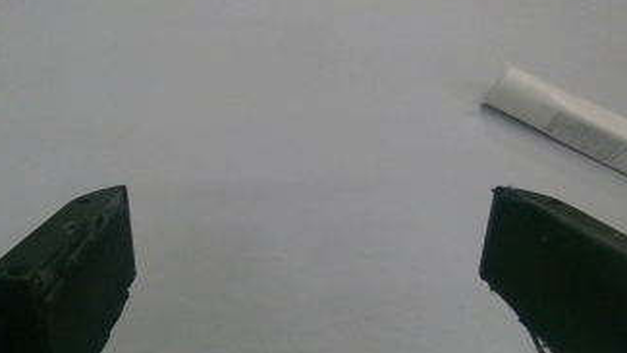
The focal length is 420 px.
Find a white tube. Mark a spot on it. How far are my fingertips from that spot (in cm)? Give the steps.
Where the fingertips would meet: pixel (301, 208), depth ≈ 11.2 cm
White tube: pixel (575, 122), depth ≈ 22.6 cm
Ahead = object depth − fingertip depth = 22.6 − 11.2 = 11.4 cm
Right of the fingertips ≈ 16.0 cm
Down from the fingertips ≈ -4.5 cm
Distance = √(ahead² + right² + down²) = √(11.4² + 16.0² + (-4.5)²) = 20.2 cm
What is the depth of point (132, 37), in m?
0.261
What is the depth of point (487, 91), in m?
0.265
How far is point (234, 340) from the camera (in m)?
0.148
